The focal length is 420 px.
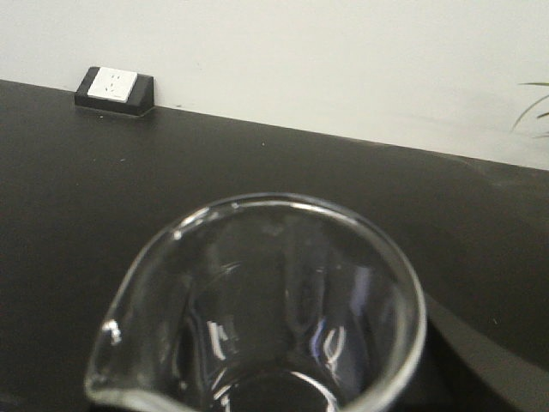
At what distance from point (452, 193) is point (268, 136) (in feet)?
1.24

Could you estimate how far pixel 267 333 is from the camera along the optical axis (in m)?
0.12

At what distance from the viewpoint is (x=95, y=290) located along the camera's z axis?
17.76 inches

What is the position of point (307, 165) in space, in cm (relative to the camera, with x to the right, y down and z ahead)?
(6.5, -5.1, 80.4)

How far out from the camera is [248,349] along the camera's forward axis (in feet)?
0.40

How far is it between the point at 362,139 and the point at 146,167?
49.3 centimetres

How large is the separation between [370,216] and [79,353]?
1.431 feet

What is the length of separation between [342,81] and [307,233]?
856 mm

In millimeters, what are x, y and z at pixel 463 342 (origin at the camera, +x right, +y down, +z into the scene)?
(38, 30, 87)

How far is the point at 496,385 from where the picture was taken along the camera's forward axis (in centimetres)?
7.2

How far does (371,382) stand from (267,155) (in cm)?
73.2

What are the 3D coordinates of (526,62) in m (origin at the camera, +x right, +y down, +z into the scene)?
(0.503, -0.259, 0.857)

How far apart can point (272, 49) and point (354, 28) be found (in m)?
0.17

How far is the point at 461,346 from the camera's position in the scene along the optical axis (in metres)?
0.09

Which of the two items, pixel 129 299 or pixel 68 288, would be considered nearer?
pixel 129 299

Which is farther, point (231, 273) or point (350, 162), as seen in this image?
point (350, 162)

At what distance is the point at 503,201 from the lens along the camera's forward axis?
30.52 inches

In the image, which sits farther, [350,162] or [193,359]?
[350,162]

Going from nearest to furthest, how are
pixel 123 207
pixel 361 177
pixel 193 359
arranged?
pixel 193 359, pixel 123 207, pixel 361 177

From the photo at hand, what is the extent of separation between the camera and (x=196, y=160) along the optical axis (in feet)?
2.51

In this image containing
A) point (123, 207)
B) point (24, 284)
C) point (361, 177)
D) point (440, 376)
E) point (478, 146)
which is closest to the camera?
point (440, 376)

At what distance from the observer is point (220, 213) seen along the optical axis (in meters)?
0.12

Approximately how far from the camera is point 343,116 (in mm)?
962
